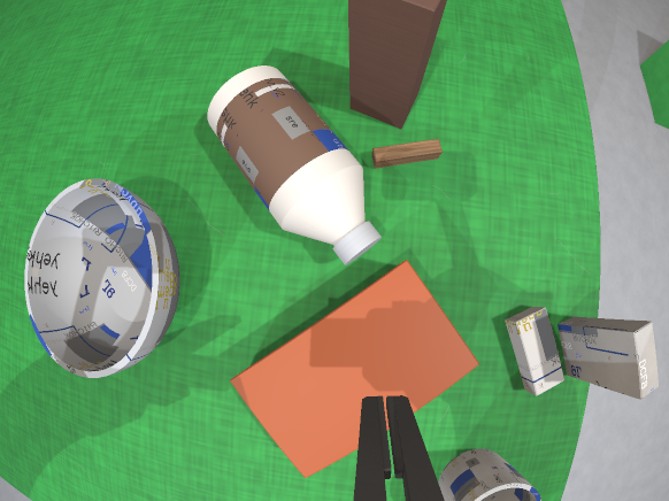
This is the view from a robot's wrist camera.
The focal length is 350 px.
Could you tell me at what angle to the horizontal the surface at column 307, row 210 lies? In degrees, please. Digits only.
45
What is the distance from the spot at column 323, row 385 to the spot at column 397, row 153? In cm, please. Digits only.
17.0
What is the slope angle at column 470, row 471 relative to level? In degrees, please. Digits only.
88
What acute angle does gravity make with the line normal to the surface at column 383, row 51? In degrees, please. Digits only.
90
